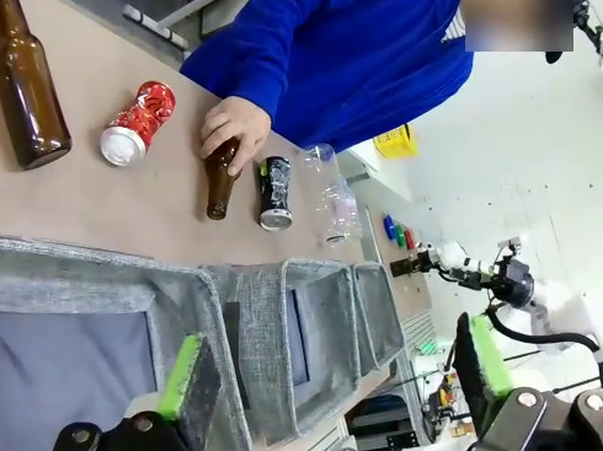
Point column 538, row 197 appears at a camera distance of 301 cm.
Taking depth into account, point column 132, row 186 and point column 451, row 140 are 321 cm apart.
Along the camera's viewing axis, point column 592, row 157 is 283 cm out.
